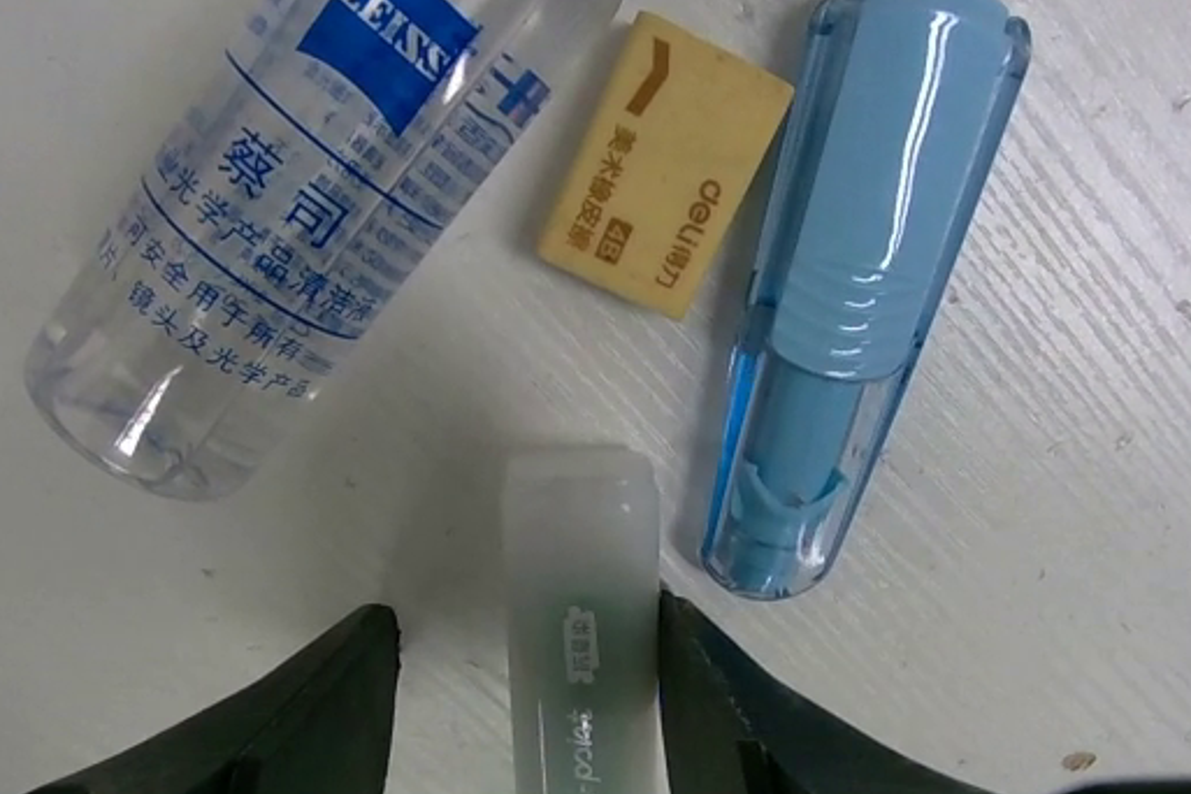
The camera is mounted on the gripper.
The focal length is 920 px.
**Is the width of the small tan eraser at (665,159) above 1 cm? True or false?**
True

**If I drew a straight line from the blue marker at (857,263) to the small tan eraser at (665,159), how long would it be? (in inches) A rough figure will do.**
1

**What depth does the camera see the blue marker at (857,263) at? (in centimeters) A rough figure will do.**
12

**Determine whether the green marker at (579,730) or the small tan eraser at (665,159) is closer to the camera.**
small tan eraser

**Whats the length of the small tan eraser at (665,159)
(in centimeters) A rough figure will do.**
3

